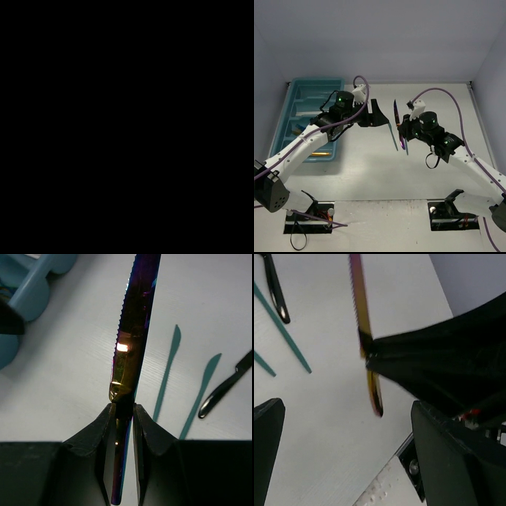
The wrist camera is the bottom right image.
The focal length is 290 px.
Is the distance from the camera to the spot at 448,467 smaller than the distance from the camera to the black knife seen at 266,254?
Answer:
Yes
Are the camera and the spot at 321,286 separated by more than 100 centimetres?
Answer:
No
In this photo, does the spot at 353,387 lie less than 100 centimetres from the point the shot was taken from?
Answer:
Yes
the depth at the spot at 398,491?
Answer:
I'd estimate 52.4 centimetres.
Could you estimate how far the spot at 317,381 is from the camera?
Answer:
41.6 centimetres from the camera.
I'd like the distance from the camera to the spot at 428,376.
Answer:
Somewhere near 20.5 centimetres.
